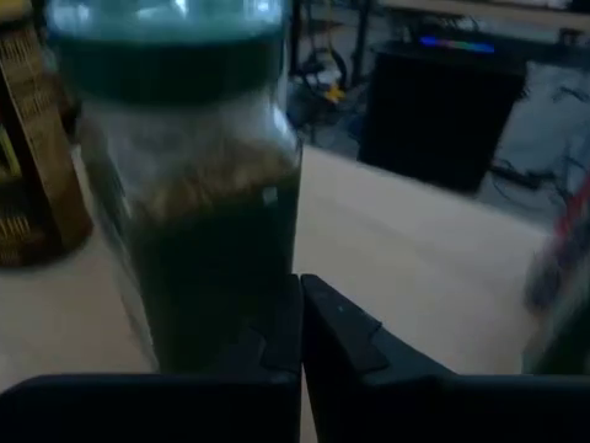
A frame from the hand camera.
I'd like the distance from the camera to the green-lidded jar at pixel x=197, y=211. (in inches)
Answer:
3.1 in.
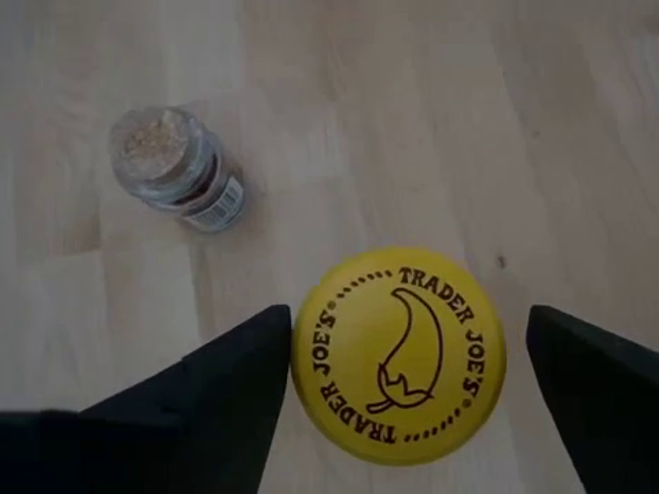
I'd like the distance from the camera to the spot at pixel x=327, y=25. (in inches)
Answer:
9.3 in.
